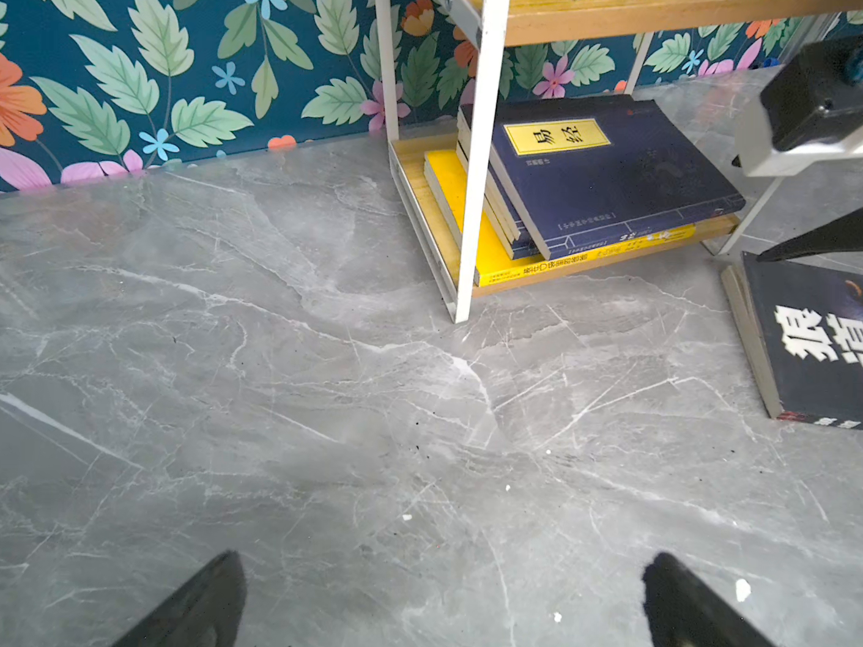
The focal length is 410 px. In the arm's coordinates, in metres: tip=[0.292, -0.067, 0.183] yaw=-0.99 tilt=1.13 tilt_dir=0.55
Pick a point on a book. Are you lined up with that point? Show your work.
Book: at (602, 177)
Going straight down, the gripper lands at: (436, 636)
Error right in the picture ≈ 0.126 m
Error up in the picture ≈ 0.278 m
Picture right, in the arm's axes = (cos(yaw), sin(yaw)) = (cos(-0.99), sin(-0.99)) = (0.549, -0.836)
Picture up, in the arm's axes = (-sin(yaw), cos(yaw)) = (0.836, 0.549)
Move = error right × picture right + error up × picture up = 0.126 × (0.549, -0.836) + 0.278 × (0.836, 0.549) = (0.302, 0.047) m
Target = tip + move = (0.292, -0.067) + (0.302, 0.047) = (0.594, -0.020) m
Length of the move = √(0.302² + 0.047²) = 0.306 m
Lined up (within 0.02 m)? 0.306 ≥ 0.02, so no
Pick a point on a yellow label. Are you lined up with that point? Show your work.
Yellow label: at (558, 136)
Going straight down, the gripper lands at: (436, 636)
Error right in the picture ≈ 0.095 m
Error up in the picture ≈ 0.317 m
Picture right, in the arm's axes = (cos(yaw), sin(yaw)) = (cos(-0.99), sin(-0.99)) = (0.549, -0.836)
Picture up, in the arm's axes = (-sin(yaw), cos(yaw)) = (0.836, 0.549)
Move = error right × picture right + error up × picture up = 0.095 × (0.549, -0.836) + 0.317 × (0.836, 0.549) = (0.317, 0.095) m
Target = tip + move = (0.292, -0.067) + (0.317, 0.095) = (0.609, 0.028) m
Length of the move = √(0.317² + 0.095²) = 0.331 m
Lined up (within 0.02 m)? 0.331 ≥ 0.02, so no
